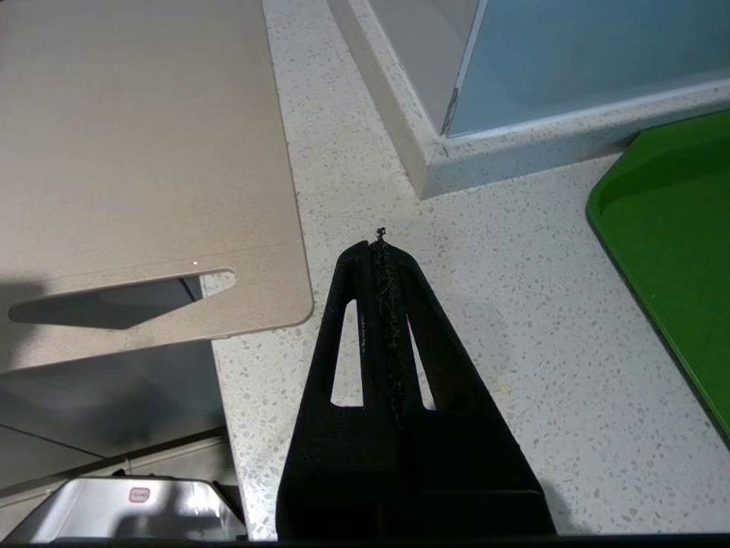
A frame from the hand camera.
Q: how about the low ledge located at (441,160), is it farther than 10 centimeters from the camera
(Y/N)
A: Y
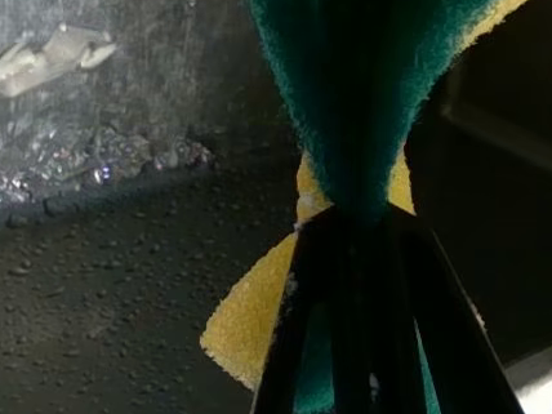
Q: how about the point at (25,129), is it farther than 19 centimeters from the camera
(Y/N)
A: Y
